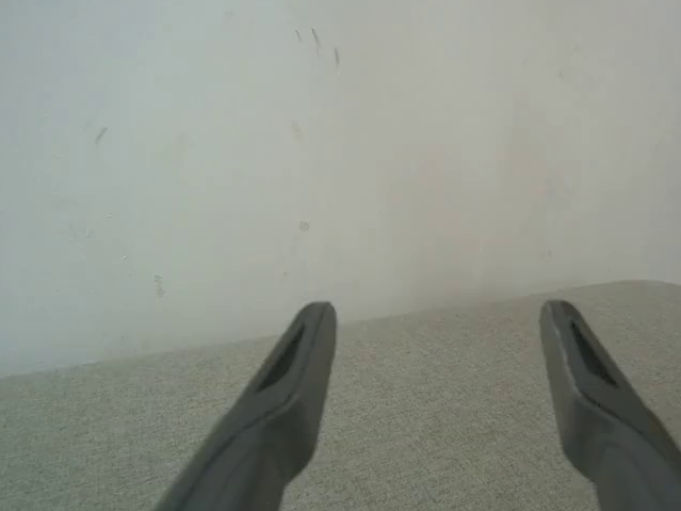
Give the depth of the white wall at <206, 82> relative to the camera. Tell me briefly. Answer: The white wall at <206, 82> is at a depth of 44cm.
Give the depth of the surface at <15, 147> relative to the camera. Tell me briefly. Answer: The surface at <15, 147> is at a depth of 42cm.
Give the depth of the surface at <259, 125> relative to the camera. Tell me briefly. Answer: The surface at <259, 125> is at a depth of 47cm.
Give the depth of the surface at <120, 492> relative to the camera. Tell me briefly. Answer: The surface at <120, 492> is at a depth of 25cm.
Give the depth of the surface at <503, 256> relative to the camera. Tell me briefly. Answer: The surface at <503, 256> is at a depth of 61cm.
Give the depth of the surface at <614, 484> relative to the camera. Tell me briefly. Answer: The surface at <614, 484> is at a depth of 7cm.
